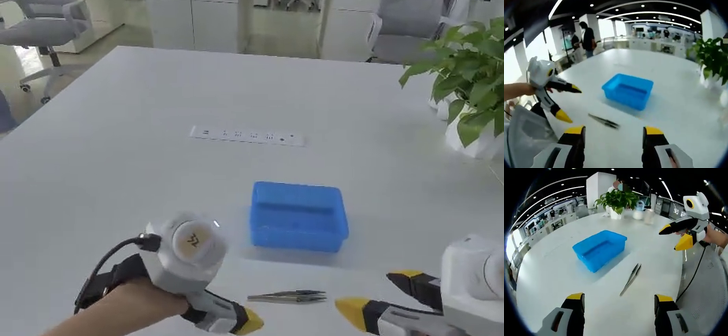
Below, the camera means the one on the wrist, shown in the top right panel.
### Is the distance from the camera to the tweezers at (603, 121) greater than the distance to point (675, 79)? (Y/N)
N

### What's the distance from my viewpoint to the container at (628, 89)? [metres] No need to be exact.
0.35 m

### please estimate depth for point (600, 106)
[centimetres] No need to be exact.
30 cm

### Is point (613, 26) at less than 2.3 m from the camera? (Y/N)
N

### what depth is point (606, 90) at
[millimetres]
300 mm

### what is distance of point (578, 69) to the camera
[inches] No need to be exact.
26 in

